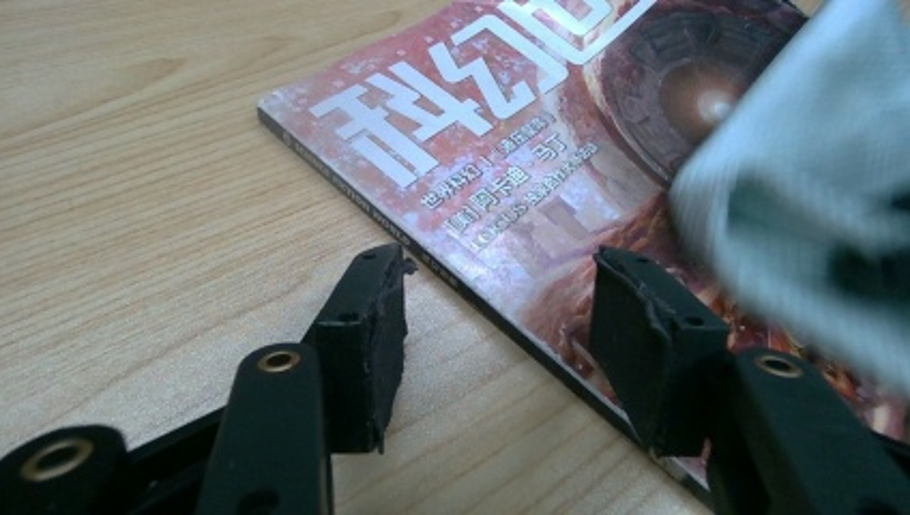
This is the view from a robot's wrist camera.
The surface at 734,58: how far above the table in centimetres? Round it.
2 centimeters
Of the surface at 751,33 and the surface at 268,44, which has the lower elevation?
The surface at 268,44
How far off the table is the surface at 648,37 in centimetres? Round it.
2 centimeters
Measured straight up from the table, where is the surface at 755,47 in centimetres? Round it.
2 centimeters
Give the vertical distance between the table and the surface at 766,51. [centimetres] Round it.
2 centimeters
